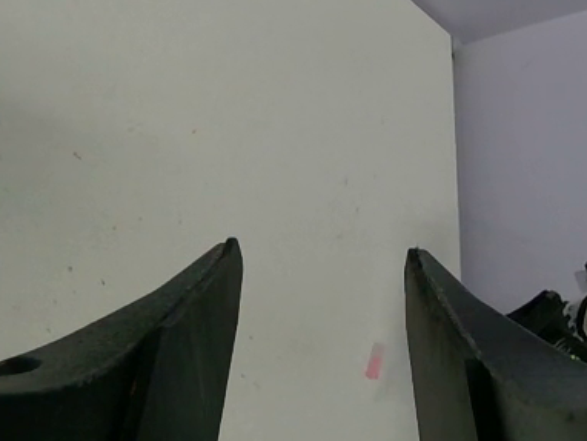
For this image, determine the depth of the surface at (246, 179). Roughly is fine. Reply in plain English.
It's 54 centimetres away.
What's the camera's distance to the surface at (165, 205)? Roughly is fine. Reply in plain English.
47 centimetres.
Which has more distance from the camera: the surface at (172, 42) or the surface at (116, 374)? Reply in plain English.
That's the surface at (172, 42).
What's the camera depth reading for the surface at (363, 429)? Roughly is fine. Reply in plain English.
Approximately 64 centimetres.
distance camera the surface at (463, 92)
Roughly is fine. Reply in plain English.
The surface at (463, 92) sits about 97 centimetres away.
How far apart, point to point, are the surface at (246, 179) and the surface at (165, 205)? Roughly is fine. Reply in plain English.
The distance is about 9 centimetres.
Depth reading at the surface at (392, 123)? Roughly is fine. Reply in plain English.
It's 75 centimetres away.
